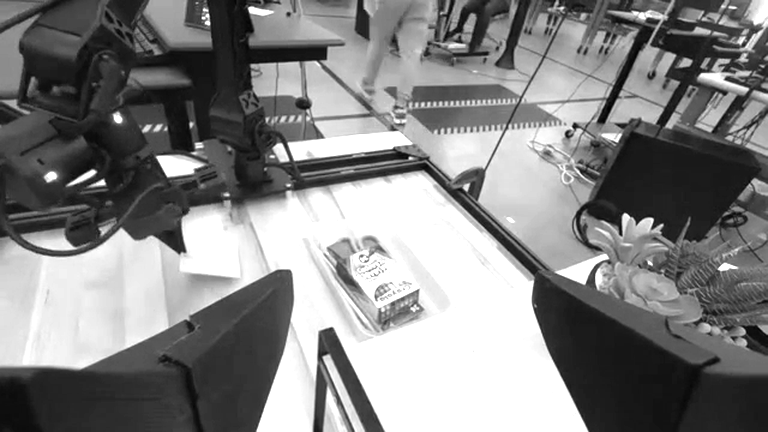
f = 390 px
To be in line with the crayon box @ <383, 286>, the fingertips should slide 8 millimeters left.
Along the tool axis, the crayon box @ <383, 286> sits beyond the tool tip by 361 millimeters.
